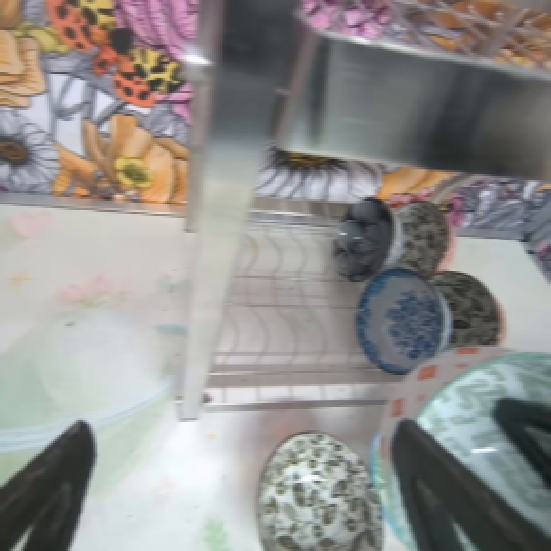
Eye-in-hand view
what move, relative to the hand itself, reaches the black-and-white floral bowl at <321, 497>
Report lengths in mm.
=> 83 mm right, 261 mm down and 126 mm forward.
